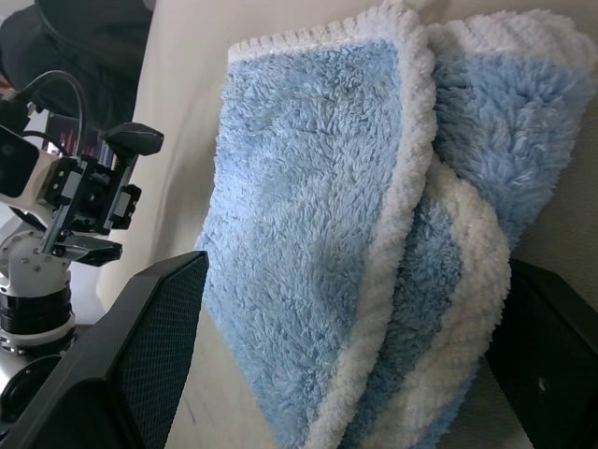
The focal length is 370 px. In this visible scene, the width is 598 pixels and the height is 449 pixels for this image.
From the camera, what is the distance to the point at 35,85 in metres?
0.29

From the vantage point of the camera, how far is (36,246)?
0.32 metres

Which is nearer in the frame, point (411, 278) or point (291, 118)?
point (411, 278)

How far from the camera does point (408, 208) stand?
77mm

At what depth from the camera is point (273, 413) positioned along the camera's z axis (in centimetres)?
10.4

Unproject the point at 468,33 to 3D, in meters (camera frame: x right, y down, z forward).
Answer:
(0.037, -0.040, 0.076)

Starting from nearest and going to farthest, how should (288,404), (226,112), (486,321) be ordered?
(486,321) → (288,404) → (226,112)

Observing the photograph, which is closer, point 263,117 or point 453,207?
point 453,207

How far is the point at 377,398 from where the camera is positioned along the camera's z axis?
0.272 feet

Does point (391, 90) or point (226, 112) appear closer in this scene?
point (391, 90)

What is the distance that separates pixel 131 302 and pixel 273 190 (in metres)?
0.07

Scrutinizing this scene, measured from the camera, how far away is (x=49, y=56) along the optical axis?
2.564 feet

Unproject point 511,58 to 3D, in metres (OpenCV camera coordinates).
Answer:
(0.041, -0.031, 0.068)

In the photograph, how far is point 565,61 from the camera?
0.211 ft

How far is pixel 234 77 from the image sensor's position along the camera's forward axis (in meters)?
0.14

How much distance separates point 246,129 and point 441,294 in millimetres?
98

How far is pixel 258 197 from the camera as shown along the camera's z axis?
135mm

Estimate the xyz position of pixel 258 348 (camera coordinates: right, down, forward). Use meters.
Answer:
(-0.012, 0.040, 0.117)

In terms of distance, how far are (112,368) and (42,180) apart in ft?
0.90

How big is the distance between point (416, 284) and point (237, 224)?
0.08 m

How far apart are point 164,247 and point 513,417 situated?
30.8 centimetres

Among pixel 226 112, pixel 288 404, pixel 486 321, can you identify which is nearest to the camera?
pixel 486 321

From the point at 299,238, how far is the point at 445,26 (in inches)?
2.58
